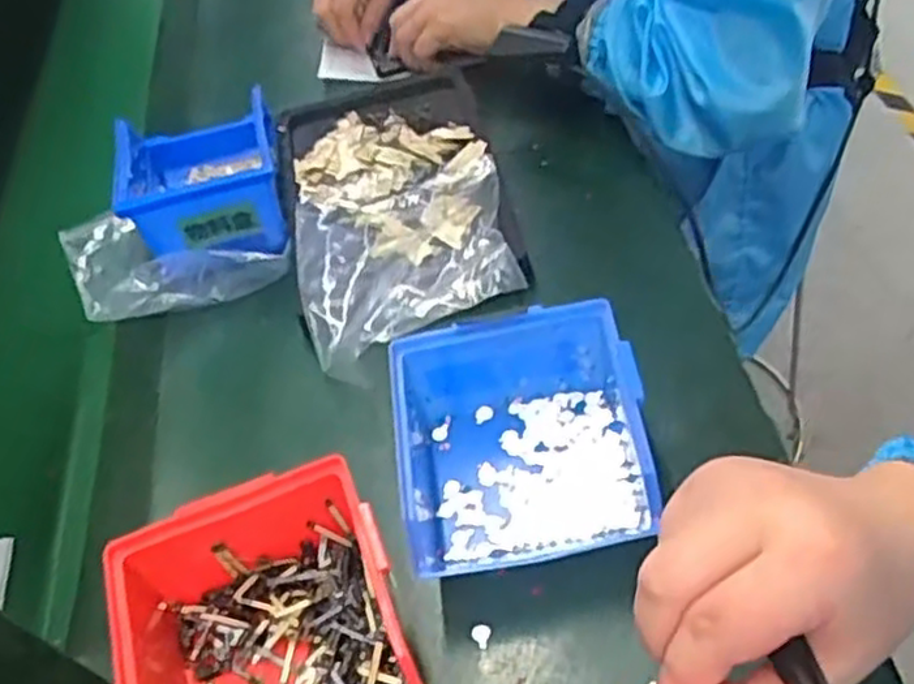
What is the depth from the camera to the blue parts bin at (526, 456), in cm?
44.9
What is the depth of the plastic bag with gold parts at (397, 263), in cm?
58.7
